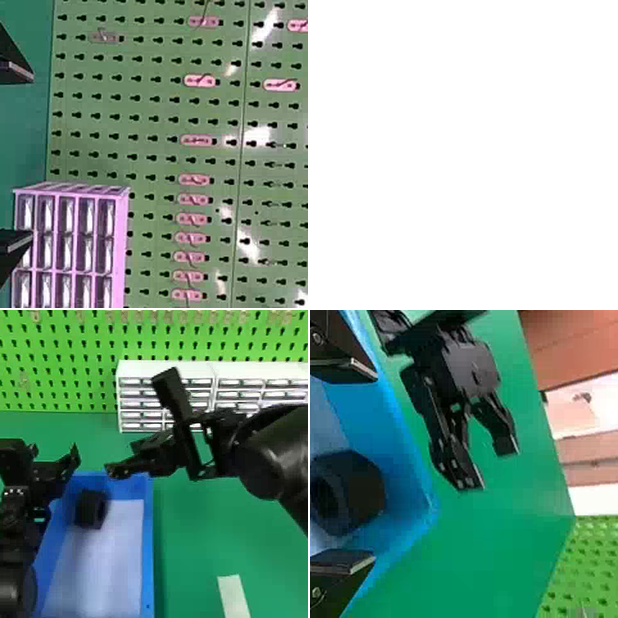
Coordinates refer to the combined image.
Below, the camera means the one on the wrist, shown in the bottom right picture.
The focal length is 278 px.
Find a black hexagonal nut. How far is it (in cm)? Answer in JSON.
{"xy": [345, 492], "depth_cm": 31.2}
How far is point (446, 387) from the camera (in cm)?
22.3
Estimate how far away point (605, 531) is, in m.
1.017
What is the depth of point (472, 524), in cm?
60.2
